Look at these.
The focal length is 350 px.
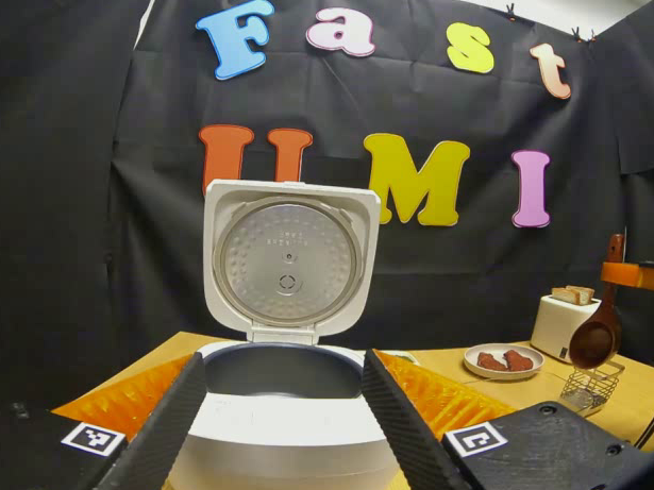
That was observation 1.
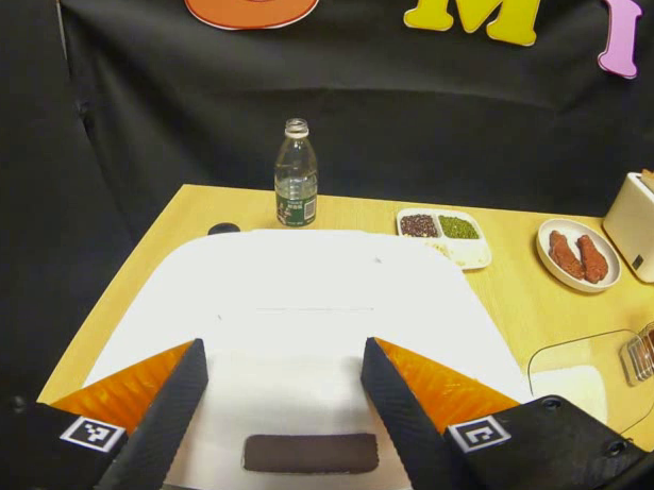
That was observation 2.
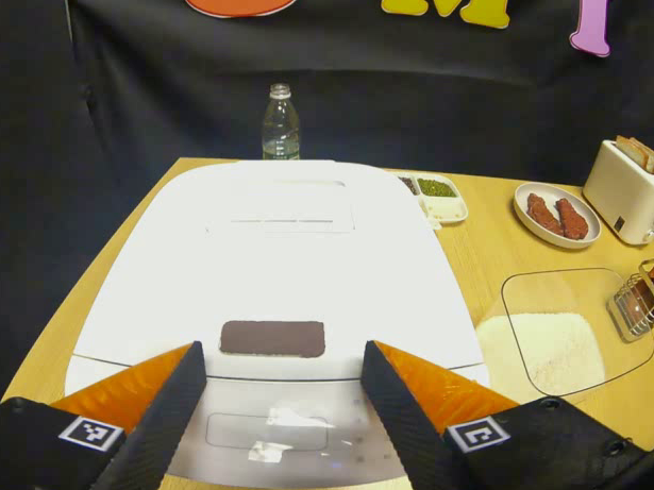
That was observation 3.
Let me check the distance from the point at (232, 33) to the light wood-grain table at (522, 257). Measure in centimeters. 71.6
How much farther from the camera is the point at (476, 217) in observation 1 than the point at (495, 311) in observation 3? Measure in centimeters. 56.2
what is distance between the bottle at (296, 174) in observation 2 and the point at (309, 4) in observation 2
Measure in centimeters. 38.5
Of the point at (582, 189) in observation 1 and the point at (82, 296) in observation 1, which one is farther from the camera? point at (582, 189) in observation 1
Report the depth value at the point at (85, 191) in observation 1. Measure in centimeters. 70.2
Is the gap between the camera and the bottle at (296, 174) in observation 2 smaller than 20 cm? Nope.
